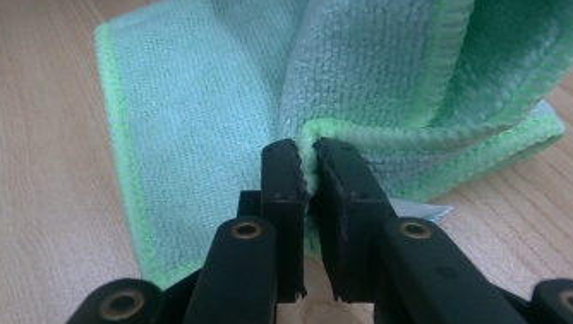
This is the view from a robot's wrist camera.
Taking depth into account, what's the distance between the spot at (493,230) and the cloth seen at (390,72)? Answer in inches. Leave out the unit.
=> 2.3
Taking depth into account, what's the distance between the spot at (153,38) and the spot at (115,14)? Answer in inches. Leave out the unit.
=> 1.2
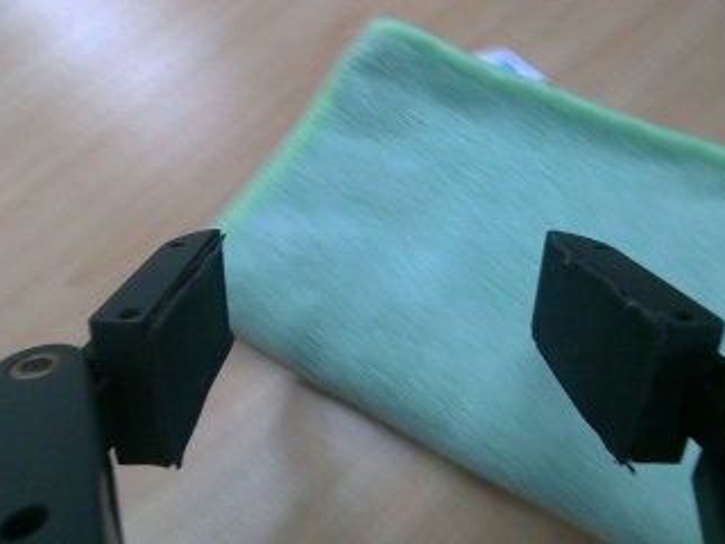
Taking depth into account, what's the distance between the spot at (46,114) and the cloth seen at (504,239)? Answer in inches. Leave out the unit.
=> 7.2
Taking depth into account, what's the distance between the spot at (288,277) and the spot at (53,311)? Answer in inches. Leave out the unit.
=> 3.0
